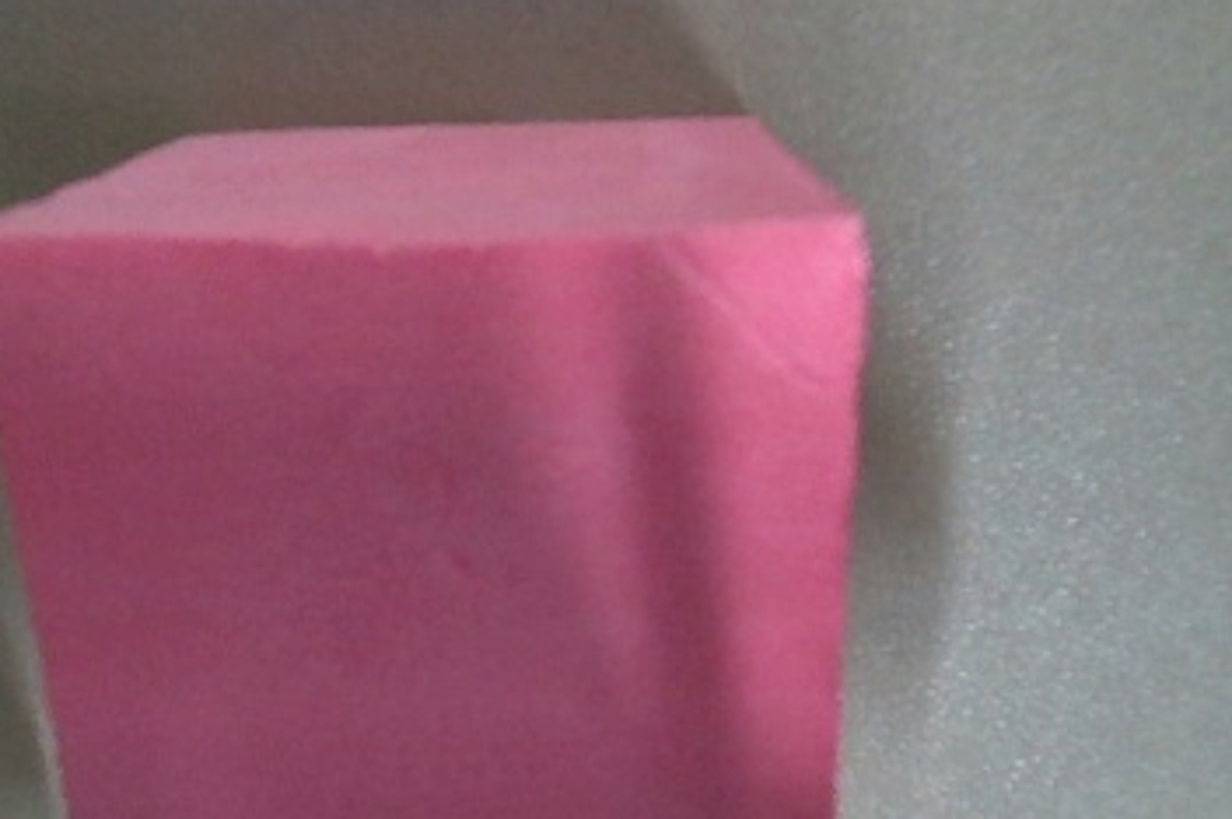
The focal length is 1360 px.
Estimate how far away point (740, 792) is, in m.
0.104
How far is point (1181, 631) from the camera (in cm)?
16.0
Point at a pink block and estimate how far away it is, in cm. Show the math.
Position in the image: (449, 589)
Opposite edges: (19, 542), (845, 542)
Size in the image = 845 - 19 = 826 px
True size: about 5.9 cm
Depth = focal length * true size / size in the image = 1360 * 5.9 / 826 = 9.7 cm
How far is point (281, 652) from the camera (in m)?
0.100
